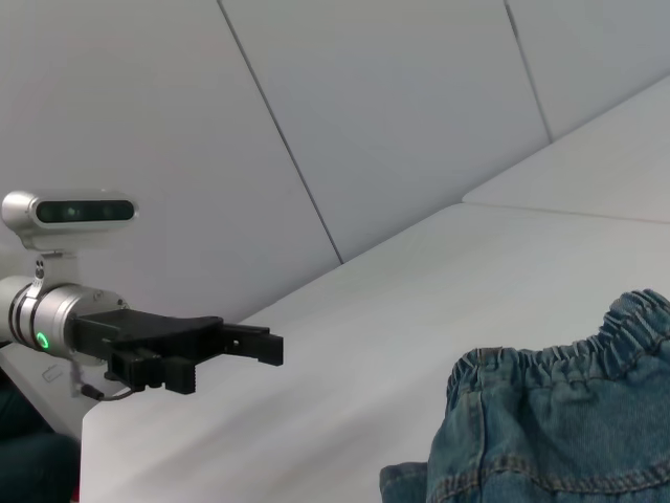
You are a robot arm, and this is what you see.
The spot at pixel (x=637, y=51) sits 104.3cm from the camera.
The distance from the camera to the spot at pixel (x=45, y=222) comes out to 45.6cm.
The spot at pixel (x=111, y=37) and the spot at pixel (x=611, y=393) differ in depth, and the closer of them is the spot at pixel (x=611, y=393).
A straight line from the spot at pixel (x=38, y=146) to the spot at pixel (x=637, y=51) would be 91.0cm long.
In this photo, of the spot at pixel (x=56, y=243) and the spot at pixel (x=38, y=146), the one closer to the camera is the spot at pixel (x=56, y=243).
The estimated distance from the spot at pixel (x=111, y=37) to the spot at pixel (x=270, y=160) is 24.3cm.
